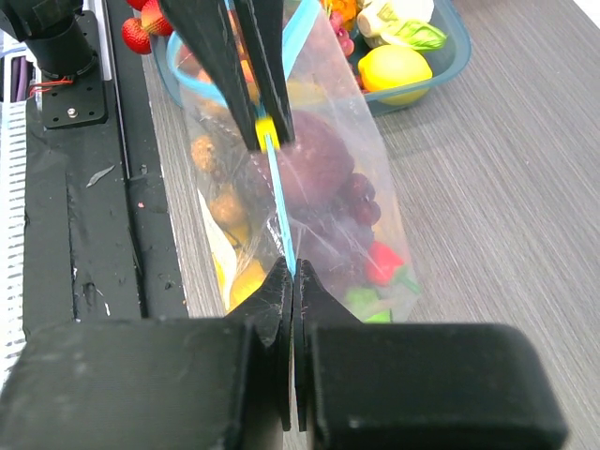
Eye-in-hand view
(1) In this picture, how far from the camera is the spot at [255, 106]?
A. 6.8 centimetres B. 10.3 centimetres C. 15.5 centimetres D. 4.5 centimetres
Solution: C
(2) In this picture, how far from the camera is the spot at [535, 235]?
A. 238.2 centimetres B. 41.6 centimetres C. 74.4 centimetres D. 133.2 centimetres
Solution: B
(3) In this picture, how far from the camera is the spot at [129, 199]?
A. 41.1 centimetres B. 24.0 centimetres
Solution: A
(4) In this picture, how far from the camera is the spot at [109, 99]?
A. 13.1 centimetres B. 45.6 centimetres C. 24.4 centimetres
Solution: B
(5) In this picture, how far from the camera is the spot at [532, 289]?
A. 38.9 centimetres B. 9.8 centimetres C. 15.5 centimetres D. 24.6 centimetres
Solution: A
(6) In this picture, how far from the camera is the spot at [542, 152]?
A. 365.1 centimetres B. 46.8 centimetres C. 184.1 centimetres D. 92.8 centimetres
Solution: B
